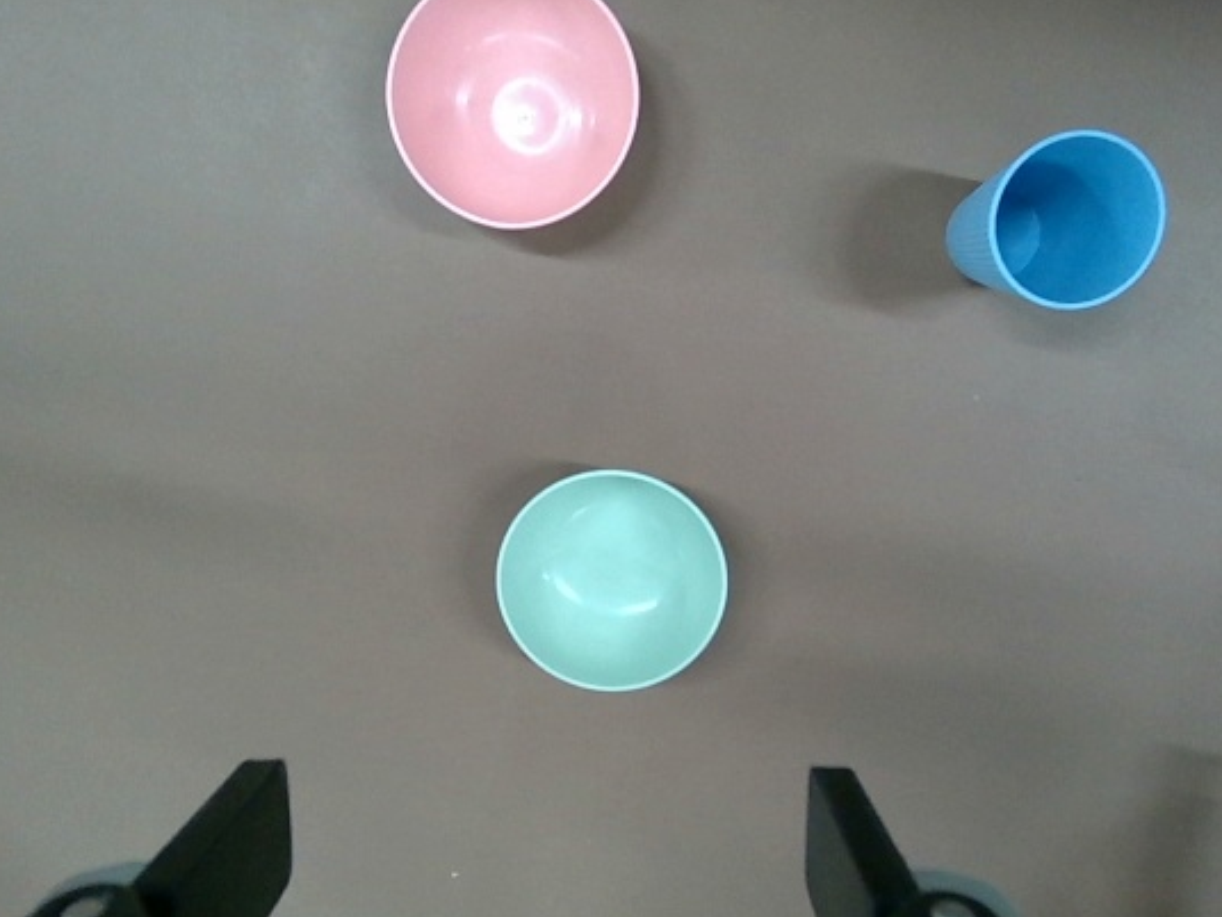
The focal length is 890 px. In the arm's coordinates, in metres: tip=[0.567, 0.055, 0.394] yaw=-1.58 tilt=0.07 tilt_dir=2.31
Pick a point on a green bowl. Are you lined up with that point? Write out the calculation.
Green bowl: at (612, 564)
Spot straight below the gripper: (622, 458)
Error right in the image: about -0.007 m
Error up in the image: about -0.068 m
Image right, in the arm's axes = (cos(yaw), sin(yaw)) = (cos(-1.58), sin(-1.58)) = (-0.009, -1.000)
Image up, in the arm's axes = (-sin(yaw), cos(yaw)) = (1.000, -0.009)
Move = error right * image right + error up * image up = -0.007 * (-0.009, -1.000) + (-0.068) * (1.000, -0.009) = (-0.068, 0.008) m
New position = tip + move = (0.567, 0.055) + (-0.068, 0.008) = (0.499, 0.063) m
Distance to move = sqrt((-0.068)^2 + 0.008^2) = 0.068 m
Lined up (within 0.02 m)? 0.068 >= 0.02, so no
